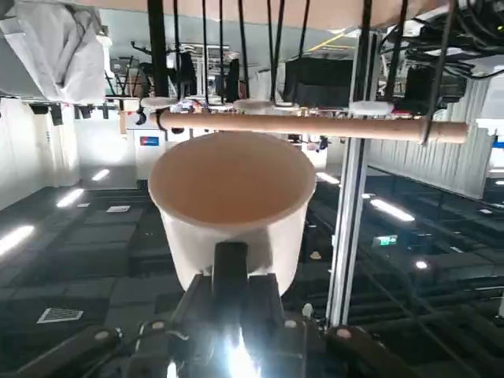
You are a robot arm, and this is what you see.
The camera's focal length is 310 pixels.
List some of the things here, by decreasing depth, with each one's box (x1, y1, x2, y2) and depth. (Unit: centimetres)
white curtain: [369, 80, 492, 198], 563.0 cm
green exit sign: [373, 235, 398, 246], 515.4 cm
metal pole: [326, 0, 377, 326], 67.0 cm
metal pole: [147, 0, 169, 97], 26.2 cm
wooden rod: [160, 112, 468, 143], 20.4 cm

